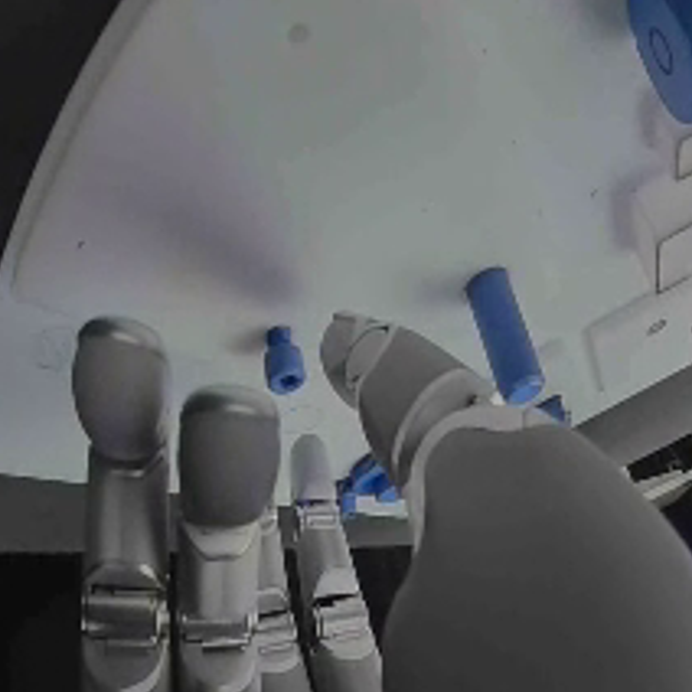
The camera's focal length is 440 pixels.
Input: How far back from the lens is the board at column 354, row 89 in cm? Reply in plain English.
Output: About 9.9 cm.
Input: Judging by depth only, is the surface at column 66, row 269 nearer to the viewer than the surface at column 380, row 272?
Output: Yes.
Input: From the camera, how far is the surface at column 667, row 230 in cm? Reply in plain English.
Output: I'd estimate 13.6 cm.
